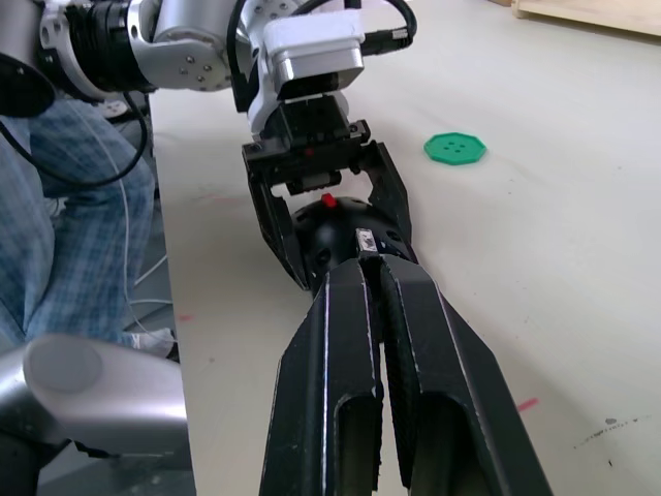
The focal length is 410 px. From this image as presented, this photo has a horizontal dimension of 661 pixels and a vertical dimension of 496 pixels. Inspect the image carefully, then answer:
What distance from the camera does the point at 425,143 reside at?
1.150 feet

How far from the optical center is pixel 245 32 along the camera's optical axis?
0.255 m

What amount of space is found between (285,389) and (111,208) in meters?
0.864

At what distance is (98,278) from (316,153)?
731 mm

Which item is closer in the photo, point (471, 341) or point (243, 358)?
point (471, 341)

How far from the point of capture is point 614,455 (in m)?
0.159

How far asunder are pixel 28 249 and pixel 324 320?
854 millimetres

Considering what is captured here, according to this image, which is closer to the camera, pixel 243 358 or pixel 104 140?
pixel 243 358

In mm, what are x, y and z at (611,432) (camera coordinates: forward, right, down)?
(165, 115, 77)

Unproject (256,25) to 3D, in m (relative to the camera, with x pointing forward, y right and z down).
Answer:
(0.248, -0.046, -0.134)

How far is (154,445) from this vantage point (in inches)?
14.98

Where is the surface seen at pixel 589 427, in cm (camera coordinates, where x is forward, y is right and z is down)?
(16.8, 10.8, 7.6)

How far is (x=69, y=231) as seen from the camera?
30.65 inches

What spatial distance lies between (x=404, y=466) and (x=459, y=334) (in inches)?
0.93

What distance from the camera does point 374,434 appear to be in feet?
0.201

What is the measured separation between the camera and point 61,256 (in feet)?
2.538

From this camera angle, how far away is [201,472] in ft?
0.574

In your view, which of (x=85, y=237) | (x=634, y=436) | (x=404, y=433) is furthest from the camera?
(x=85, y=237)

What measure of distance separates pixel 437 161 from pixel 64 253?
75.1 centimetres

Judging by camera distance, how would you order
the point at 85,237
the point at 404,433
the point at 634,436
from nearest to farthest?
the point at 404,433 → the point at 634,436 → the point at 85,237

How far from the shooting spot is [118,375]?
37.2cm

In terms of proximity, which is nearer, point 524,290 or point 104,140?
point 524,290

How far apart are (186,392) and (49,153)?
30.69 inches
